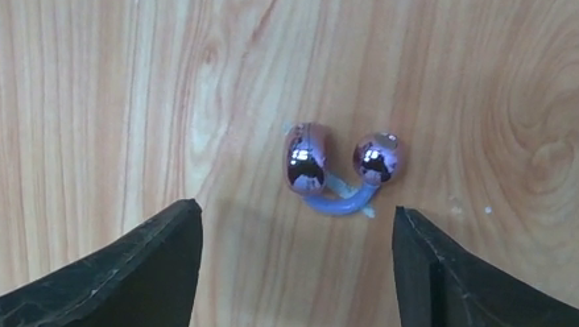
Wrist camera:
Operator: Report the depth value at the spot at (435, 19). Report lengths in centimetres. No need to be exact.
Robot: About 14cm.
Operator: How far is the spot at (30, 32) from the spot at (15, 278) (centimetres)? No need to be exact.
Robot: About 8cm.
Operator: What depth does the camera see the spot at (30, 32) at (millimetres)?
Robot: About 165mm.
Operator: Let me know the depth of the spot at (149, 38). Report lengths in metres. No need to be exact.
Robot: About 0.16m.
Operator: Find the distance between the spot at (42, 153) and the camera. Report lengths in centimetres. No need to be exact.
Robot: About 17cm.
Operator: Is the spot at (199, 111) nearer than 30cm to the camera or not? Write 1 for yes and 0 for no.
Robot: 1
